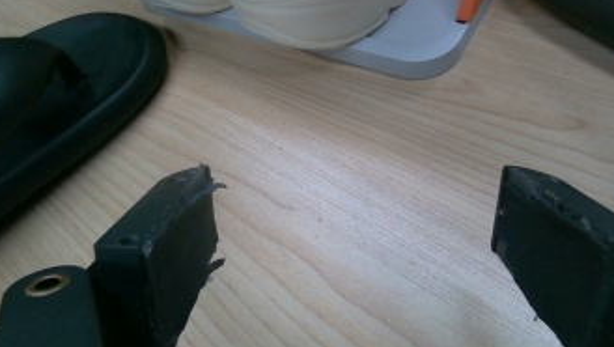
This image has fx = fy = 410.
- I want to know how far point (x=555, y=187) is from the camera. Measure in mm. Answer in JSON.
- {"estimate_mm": 82}
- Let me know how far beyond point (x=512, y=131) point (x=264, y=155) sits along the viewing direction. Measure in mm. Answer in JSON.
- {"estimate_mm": 32}
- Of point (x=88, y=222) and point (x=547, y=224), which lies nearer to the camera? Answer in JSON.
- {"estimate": "point (x=547, y=224)"}
